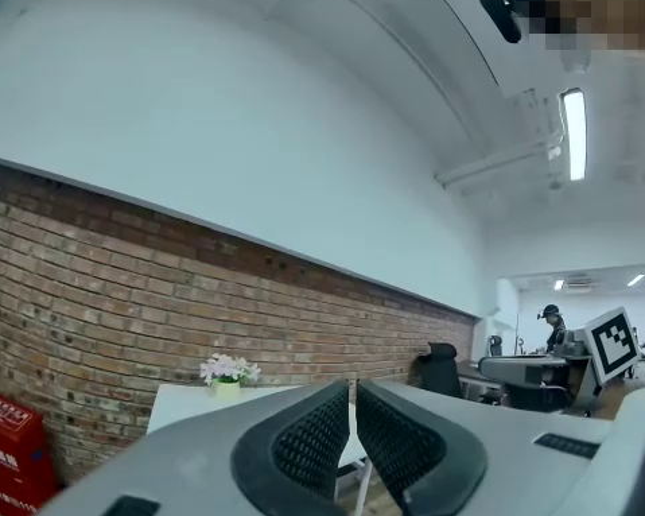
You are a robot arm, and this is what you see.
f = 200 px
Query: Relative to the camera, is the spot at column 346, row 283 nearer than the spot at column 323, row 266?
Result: nope
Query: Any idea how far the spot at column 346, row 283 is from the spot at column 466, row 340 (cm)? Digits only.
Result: 231.0
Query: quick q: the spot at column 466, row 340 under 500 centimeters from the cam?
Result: yep
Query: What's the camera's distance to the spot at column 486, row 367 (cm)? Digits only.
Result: 17.7
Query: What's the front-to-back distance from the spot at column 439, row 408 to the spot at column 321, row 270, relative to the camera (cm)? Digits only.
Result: 112.3
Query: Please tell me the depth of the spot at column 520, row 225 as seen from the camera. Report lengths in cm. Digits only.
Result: 237.5
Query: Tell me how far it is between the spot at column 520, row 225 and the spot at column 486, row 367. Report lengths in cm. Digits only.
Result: 371.3
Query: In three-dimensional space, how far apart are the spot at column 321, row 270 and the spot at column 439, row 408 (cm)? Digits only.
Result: 112.4
